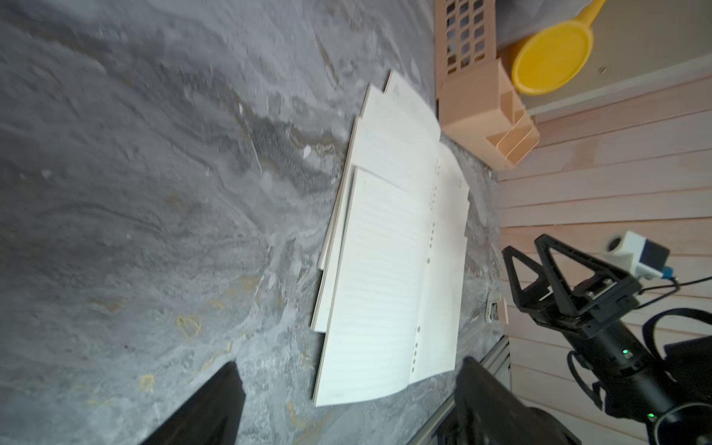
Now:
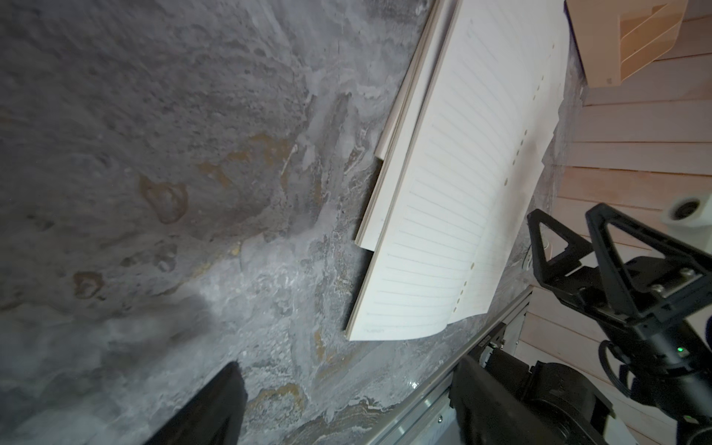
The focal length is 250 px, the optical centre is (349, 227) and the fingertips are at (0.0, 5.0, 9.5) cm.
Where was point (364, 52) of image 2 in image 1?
[301, 214]
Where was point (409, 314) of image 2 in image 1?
[366, 377]
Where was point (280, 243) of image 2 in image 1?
[257, 338]
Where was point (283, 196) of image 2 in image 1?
[257, 307]
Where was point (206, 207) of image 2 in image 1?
[211, 324]
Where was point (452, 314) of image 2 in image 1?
[411, 374]
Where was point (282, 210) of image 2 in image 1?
[257, 316]
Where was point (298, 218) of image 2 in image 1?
[268, 319]
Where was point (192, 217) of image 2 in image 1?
[203, 332]
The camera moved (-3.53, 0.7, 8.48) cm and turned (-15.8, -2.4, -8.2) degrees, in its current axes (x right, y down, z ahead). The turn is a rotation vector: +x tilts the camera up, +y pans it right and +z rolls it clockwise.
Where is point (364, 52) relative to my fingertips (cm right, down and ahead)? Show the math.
Match in image 1: (301, 214)
Lens distortion: small, but non-square pixels can throw off triangulation
Estimated depth ≈ 12.6 cm
Right of the camera ≈ 0.8 cm
Down from the camera ≈ -8.3 cm
Offset = (right, down, depth) − fingertips = (0.8, -8.3, 12.6) − (0.0, 5.0, 9.5) = (0.8, -13.3, 3.1) cm
Between the fingers? no
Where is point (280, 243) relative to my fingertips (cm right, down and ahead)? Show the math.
Match in image 1: (257, 338)
Lens distortion: small
With the camera's turn undone = (257, 338) rotated by (15.8, 2.4, 8.2) degrees = (266, 250)
Parallax in x = 266 − 280 = -14 px
Pixels from centre = 266 − 349 = -83 px
Depth = (focal length × move right − pixels from centre × move ahead) ÷ parallax = (250 × (-3.53) − (-83) × 8.48) ÷ (-14) = (-882.5 − (-703.84)) ÷ (-14) = -178.66 ÷ (-14) = 12.8 cm
Right of the camera = (x − centre x) × depth ÷ focal length = (280 − 349) × 12.8 ÷ 250 = -3.5 cm
Down from the camera = (y − centre y) × depth ÷ focal length = (243 − 227) × 12.8 ÷ 250 = 0.8 cm
Offset = (right, down, depth) − fingertips = (-3.5, 0.8, 12.8) − (0.0, 5.0, 9.5) = (-3.5, -4.2, 3.3) cm
Between the fingers? no
